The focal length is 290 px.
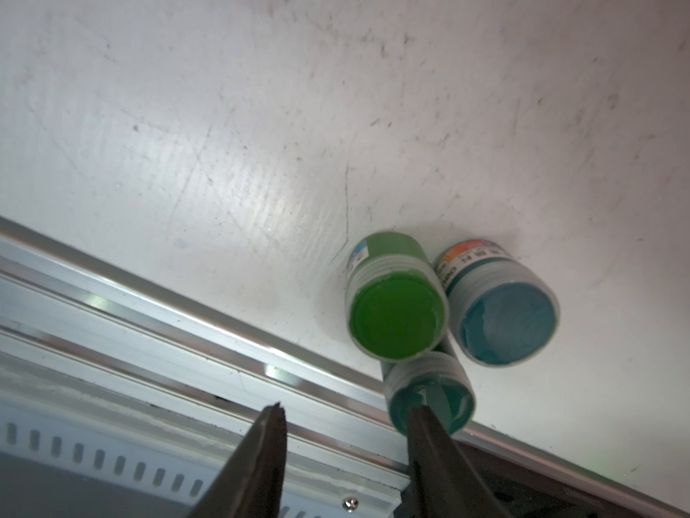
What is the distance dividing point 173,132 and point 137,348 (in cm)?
9.4

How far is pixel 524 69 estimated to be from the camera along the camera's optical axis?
0.10 m

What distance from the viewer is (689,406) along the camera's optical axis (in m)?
0.16

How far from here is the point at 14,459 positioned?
0.15 metres

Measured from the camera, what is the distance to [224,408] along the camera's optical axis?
0.508 feet

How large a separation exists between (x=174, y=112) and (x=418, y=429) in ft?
0.42

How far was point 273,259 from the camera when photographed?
12.2cm

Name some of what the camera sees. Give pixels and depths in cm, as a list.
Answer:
- blue-teal can [505,319]: 9.3 cm
- teal can [438,387]: 10.2 cm
- green can [396,316]: 9.1 cm
- aluminium rail [132,314]: 13.3 cm

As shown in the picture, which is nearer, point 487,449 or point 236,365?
point 236,365

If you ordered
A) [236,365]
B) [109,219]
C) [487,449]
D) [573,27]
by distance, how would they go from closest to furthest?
[573,27], [109,219], [236,365], [487,449]

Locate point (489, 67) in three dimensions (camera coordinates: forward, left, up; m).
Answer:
(0.096, -0.049, 0.060)

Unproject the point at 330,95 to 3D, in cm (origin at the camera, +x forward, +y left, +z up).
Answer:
(9.9, 0.5, 5.2)

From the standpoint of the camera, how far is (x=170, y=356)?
0.458ft

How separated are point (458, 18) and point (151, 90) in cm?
10.3

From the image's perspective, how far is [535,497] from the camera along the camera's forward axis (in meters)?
0.16

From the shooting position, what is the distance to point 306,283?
126 millimetres

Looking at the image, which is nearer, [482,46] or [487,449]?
[482,46]

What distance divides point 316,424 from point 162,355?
0.08 metres
